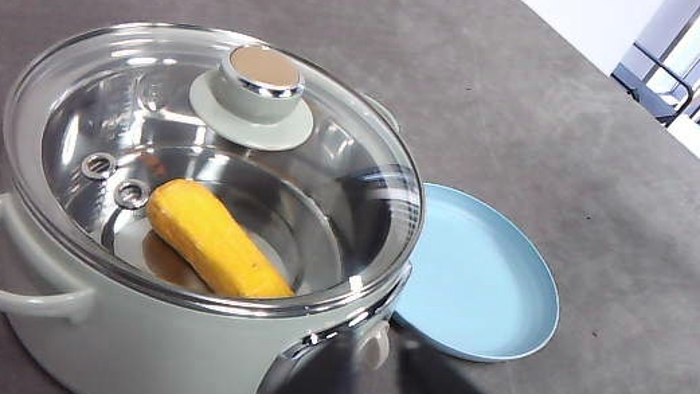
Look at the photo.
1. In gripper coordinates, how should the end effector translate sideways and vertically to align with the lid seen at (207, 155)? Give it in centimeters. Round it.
You'd move 12 cm to the left and 3 cm down.
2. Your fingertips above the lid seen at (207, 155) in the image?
No.
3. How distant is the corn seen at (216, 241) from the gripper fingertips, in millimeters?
Approximately 261 mm.
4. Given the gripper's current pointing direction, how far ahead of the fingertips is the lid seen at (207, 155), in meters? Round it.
Roughly 0.29 m ahead of the tips.
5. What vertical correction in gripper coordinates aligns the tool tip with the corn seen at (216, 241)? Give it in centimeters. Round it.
You'd move 7 cm down.
